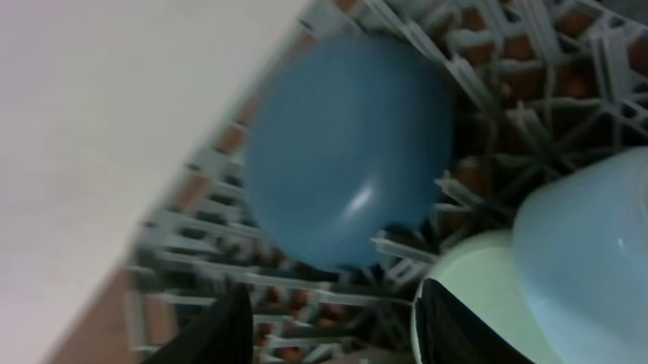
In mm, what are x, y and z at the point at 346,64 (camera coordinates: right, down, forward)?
(16, -86, 271)

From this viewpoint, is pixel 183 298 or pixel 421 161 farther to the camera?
pixel 183 298

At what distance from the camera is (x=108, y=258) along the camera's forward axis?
25.61 inches

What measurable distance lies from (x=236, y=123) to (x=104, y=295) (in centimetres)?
50.1

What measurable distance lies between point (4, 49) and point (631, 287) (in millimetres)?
550

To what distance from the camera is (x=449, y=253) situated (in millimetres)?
197

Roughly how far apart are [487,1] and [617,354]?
0.785 ft

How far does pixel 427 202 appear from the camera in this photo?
24.7 centimetres

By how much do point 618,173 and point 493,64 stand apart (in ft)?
0.56

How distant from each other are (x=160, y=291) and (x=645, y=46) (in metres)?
0.48

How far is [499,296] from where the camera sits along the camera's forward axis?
0.563ft

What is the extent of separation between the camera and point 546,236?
0.15 meters

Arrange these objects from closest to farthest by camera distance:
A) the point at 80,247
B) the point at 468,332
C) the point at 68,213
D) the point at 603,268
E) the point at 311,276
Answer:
the point at 468,332 → the point at 603,268 → the point at 311,276 → the point at 68,213 → the point at 80,247

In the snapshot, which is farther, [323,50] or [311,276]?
[311,276]

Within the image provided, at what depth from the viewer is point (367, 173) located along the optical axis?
24.2 cm

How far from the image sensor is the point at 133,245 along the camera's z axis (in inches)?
17.23

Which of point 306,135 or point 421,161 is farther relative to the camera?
point 306,135

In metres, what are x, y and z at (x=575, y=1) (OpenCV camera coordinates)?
(0.183, -0.131, 0.266)

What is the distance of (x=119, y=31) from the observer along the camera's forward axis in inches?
16.84

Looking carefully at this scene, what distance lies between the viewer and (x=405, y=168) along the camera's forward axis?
0.24m

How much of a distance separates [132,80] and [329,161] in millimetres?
339

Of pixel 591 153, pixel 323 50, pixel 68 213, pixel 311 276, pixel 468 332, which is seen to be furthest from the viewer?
pixel 68 213

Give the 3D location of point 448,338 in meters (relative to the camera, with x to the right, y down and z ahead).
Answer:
(0.024, 0.030, 0.071)
